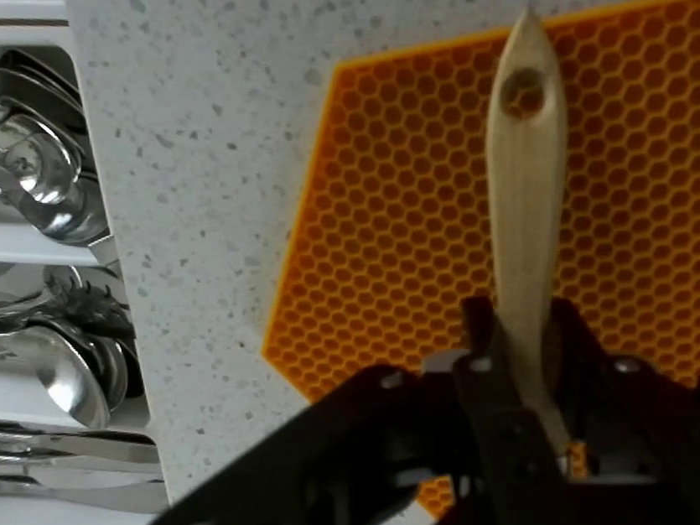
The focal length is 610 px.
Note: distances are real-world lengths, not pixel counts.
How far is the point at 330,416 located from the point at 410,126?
0.085 metres

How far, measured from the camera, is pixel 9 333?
1.367ft

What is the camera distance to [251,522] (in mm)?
86

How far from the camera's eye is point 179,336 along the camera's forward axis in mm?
218

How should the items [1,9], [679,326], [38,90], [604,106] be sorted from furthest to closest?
[38,90] > [1,9] > [679,326] > [604,106]

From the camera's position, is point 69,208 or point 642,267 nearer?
point 642,267

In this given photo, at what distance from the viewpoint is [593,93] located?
14.9cm

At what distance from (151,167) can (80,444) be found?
1.109ft

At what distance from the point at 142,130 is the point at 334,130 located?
0.060m

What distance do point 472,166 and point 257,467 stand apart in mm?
100

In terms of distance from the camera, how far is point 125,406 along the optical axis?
0.404 m

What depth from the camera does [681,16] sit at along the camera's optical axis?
138 millimetres

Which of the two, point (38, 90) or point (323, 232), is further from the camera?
point (38, 90)

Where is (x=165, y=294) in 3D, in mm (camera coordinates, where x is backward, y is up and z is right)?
(-211, -11, -61)

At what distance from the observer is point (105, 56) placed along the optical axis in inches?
7.13

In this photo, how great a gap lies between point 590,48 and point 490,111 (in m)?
0.029

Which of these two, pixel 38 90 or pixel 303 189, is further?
pixel 38 90

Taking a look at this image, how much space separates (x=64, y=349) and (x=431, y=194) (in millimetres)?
308

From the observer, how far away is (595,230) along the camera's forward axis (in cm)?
16.3

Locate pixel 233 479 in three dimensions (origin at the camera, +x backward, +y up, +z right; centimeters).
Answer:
(-9.4, -3.3, -1.7)

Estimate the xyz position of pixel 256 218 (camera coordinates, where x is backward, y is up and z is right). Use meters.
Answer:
(-0.192, 0.013, -0.028)

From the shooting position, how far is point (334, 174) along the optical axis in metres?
0.173

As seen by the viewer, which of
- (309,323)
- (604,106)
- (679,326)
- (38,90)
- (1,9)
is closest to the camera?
(604,106)
